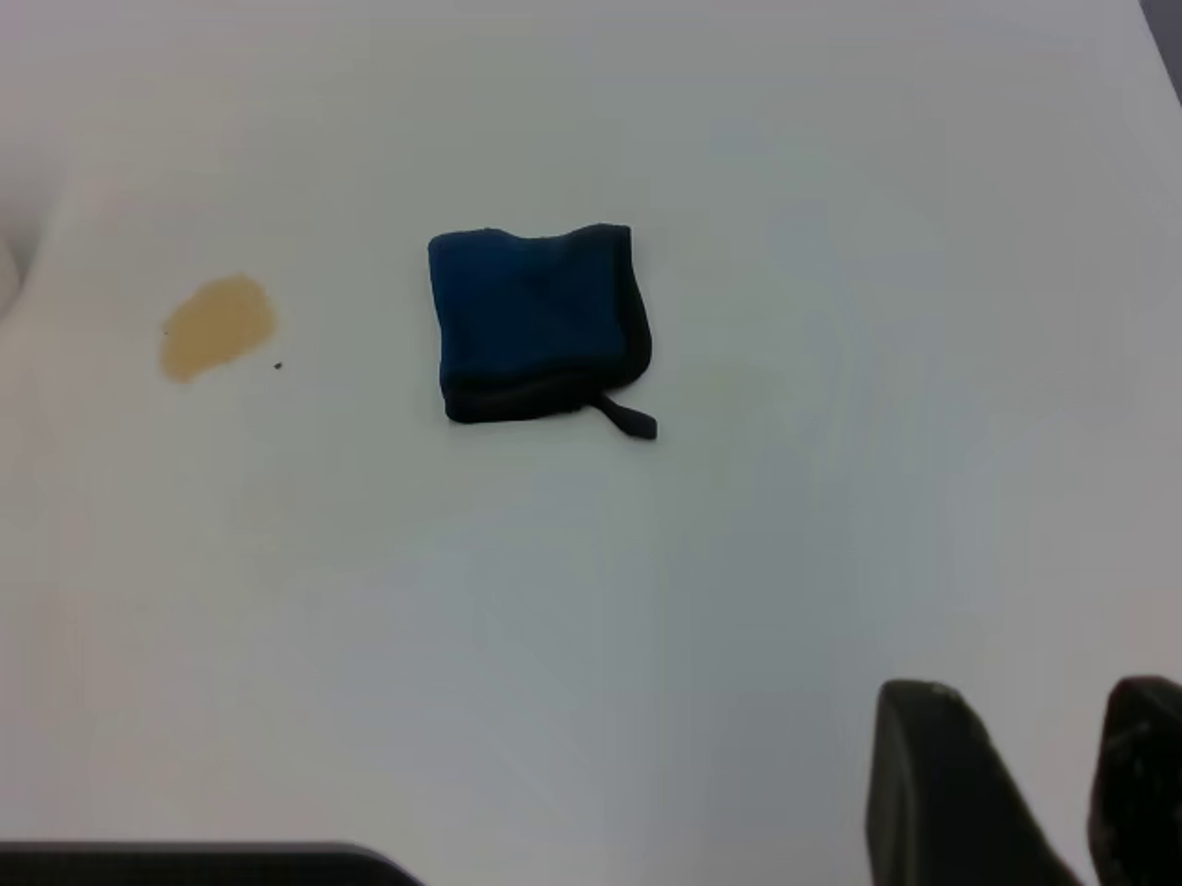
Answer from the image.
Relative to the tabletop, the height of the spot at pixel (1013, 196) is zero centimetres.
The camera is forty-five centimetres above the tabletop.
